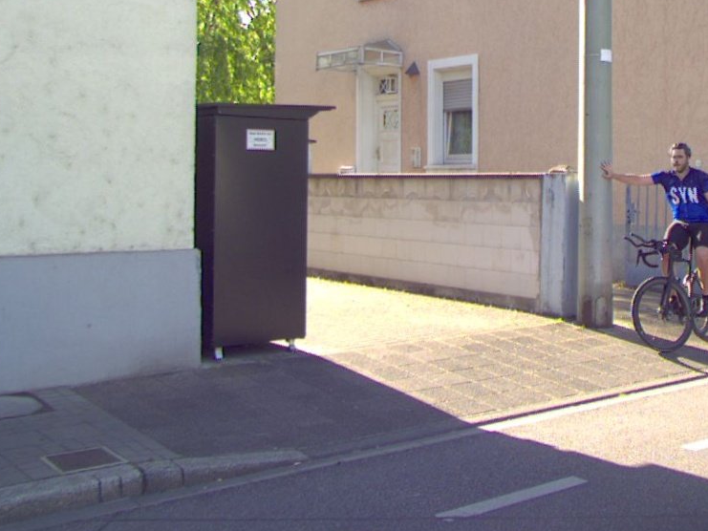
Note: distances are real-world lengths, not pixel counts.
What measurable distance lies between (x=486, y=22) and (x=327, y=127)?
5024mm

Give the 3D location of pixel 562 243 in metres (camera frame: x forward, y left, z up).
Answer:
(9.77, -2.17, 0.23)

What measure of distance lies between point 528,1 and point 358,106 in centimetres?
485

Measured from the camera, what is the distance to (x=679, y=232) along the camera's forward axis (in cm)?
914

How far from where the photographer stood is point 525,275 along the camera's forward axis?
33.6 ft

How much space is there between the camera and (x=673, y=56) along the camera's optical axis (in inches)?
492

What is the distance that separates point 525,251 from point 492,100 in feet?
18.9

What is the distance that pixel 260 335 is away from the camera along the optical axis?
25.5 feet

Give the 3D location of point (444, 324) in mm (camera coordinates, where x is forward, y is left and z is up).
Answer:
(9097, -876, -539)

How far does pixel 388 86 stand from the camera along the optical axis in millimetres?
18074

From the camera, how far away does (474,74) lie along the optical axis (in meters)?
15.7

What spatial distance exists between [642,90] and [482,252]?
4049mm

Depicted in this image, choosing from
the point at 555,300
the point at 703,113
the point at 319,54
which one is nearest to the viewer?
the point at 555,300

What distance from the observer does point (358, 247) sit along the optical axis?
42.0 ft

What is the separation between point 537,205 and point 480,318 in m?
1.43

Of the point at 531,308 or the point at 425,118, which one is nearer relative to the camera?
the point at 531,308

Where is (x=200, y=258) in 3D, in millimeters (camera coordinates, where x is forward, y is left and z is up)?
(7332, 1156, 60)

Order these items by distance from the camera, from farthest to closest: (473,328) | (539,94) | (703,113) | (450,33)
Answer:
1. (450,33)
2. (539,94)
3. (703,113)
4. (473,328)

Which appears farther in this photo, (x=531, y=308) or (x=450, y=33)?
(x=450, y=33)

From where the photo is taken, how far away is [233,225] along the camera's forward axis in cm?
753

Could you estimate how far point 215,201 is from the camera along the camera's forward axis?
752 cm

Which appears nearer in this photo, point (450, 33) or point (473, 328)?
point (473, 328)

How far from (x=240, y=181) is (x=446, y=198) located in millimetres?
4220
